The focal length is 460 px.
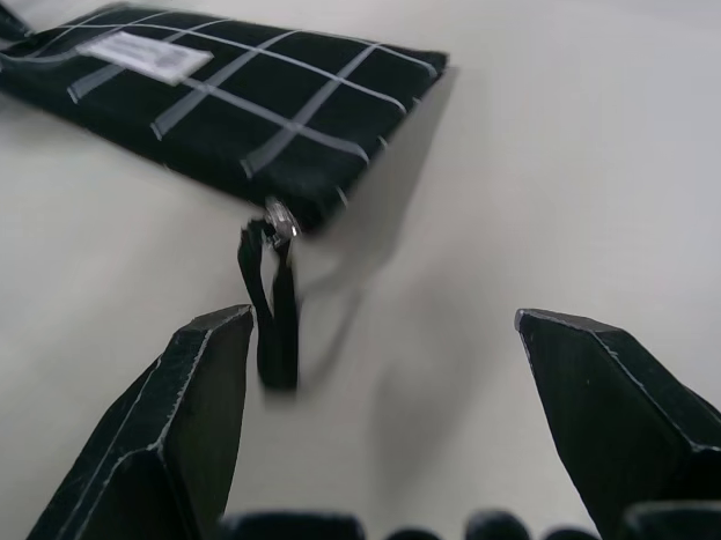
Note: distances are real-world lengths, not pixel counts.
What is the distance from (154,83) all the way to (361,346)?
0.15m

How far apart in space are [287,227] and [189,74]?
0.342 ft

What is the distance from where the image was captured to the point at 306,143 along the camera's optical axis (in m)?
0.17

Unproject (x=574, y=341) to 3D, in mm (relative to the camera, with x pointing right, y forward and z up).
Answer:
(38, 80, -13)

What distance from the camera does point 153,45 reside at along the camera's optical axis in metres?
0.22

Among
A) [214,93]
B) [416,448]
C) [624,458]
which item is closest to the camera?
[624,458]

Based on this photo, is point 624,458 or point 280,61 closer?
point 624,458

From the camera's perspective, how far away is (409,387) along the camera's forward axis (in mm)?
144

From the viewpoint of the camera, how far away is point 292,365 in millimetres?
152

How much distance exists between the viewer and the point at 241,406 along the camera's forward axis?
8.3cm

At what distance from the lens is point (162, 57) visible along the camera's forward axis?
0.21 m

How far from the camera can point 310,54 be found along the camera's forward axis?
8.11 inches

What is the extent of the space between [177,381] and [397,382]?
0.09 m

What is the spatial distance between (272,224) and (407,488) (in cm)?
9.0

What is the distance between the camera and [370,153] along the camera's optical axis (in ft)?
0.53

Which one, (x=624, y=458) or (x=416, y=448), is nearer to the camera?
(x=624, y=458)

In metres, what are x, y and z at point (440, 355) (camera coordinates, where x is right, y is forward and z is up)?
(0.026, 0.150, -0.028)

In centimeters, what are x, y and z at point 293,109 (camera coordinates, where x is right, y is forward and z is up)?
(-2.7, 18.0, 6.4)

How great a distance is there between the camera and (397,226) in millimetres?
182

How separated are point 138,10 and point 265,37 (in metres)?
0.10

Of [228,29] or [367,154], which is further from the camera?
[228,29]

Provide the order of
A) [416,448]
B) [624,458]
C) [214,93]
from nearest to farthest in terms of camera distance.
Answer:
1. [624,458]
2. [416,448]
3. [214,93]

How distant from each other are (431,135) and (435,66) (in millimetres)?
31
